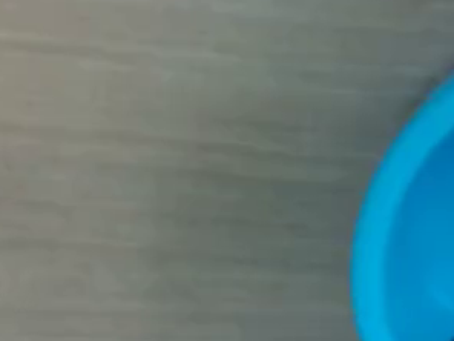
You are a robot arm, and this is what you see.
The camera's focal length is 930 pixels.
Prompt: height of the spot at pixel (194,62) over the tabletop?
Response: Around 0 millimetres

